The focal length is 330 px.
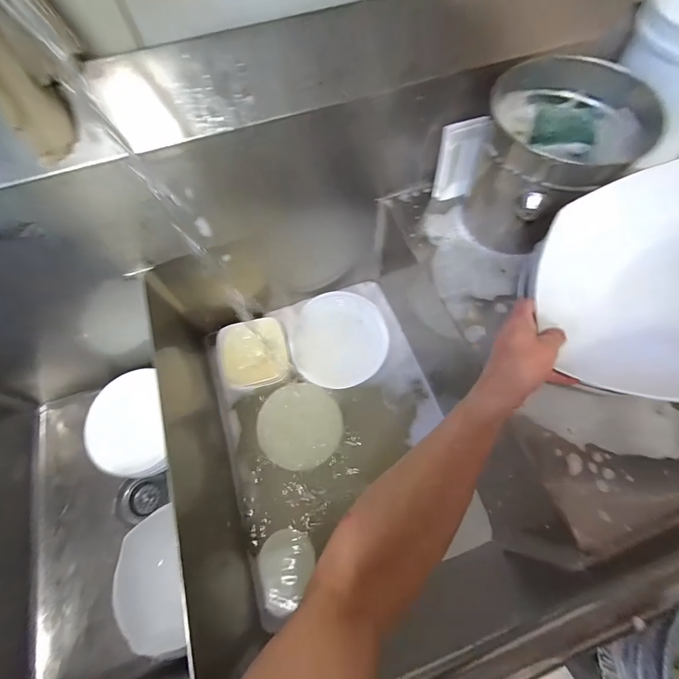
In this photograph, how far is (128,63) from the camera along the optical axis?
379mm

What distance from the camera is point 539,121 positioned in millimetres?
488

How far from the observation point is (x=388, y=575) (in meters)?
0.26

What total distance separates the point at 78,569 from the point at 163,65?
36.34 inches

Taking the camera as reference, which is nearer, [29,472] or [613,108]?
[613,108]

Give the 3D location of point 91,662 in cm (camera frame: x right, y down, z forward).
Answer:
(-47.6, 62.1, 64.3)

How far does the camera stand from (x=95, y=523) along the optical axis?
2.556ft

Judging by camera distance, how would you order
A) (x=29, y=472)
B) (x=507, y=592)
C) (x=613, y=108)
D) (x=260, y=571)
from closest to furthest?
(x=613, y=108), (x=507, y=592), (x=260, y=571), (x=29, y=472)

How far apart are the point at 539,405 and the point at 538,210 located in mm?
263

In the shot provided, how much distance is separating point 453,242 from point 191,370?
58.1 cm

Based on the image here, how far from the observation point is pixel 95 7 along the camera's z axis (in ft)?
1.17

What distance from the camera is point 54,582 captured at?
0.68m

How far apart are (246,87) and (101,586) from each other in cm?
94.7

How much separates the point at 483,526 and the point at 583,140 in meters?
0.68

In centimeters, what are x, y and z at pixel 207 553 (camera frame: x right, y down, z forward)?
(-23.6, 38.3, 59.9)

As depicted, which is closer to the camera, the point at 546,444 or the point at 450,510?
the point at 450,510

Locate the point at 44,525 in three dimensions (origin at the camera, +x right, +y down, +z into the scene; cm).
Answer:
(-61.8, 38.9, 70.1)

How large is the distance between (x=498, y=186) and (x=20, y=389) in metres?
1.08

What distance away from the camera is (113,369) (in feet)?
2.66

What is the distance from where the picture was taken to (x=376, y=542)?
262mm

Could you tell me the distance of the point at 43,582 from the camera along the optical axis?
0.67 m

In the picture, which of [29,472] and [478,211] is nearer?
[478,211]

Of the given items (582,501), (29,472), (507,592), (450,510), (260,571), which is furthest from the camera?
(29,472)
